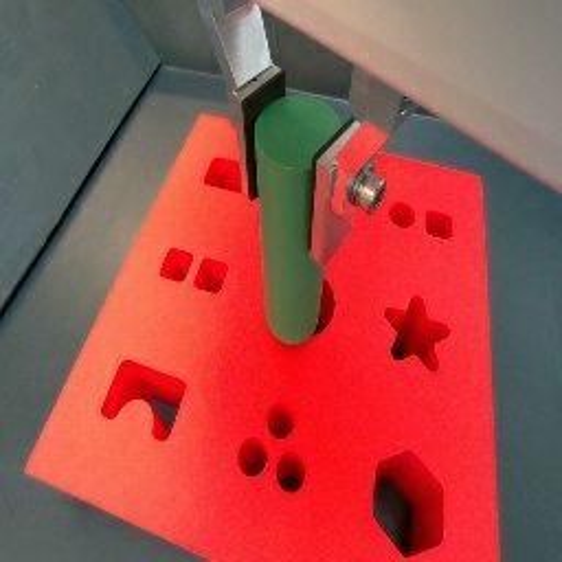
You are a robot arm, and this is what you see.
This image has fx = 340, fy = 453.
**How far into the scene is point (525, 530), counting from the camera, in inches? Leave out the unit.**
7.8

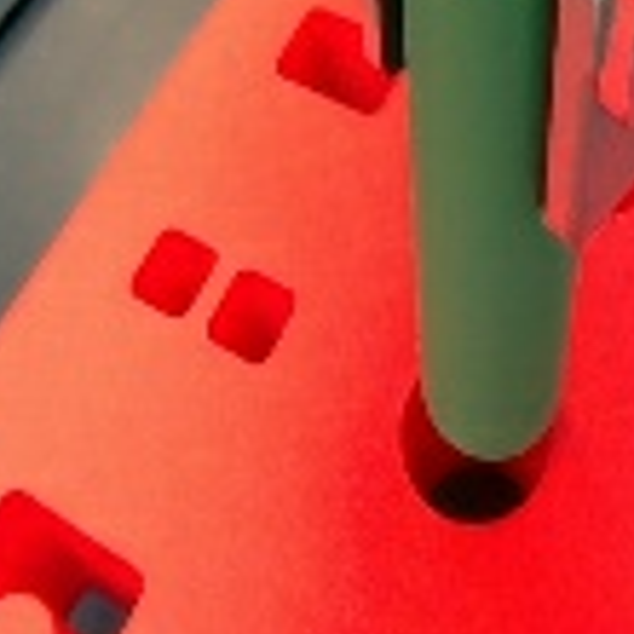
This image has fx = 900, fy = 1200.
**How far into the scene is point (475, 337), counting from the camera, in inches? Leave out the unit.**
6.3

